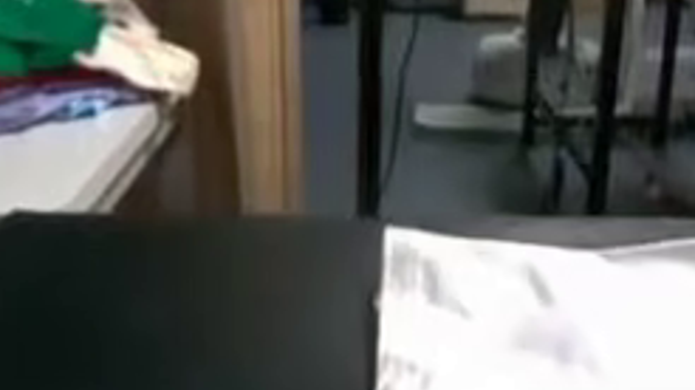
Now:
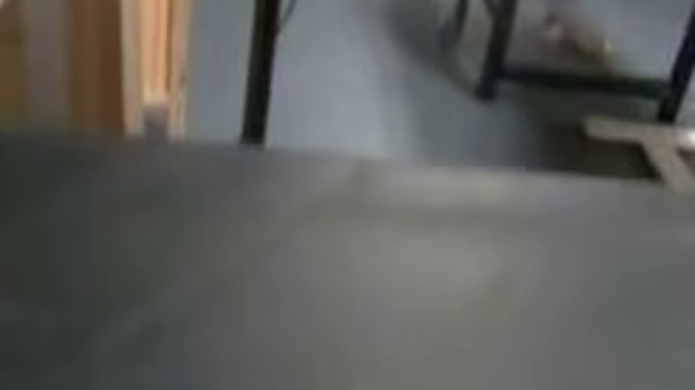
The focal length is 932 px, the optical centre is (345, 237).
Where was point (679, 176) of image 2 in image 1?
out of view
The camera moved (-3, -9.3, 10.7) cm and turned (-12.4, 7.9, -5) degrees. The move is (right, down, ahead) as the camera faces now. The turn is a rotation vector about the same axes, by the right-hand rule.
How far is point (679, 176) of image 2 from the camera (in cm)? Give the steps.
Match in image 1: out of view, so can't triangulate
Estimated depth ≈ 208.0 cm
